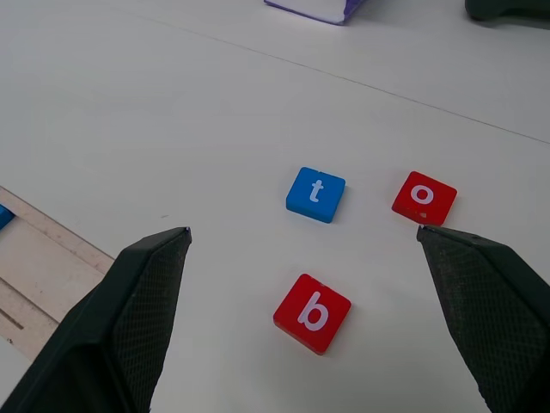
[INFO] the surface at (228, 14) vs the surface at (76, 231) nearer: the surface at (76, 231)
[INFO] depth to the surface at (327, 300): 184 mm
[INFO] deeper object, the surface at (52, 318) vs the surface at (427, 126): the surface at (427, 126)
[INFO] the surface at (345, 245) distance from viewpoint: 217 mm
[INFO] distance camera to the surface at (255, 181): 248 mm
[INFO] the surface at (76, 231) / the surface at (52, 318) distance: 56 mm
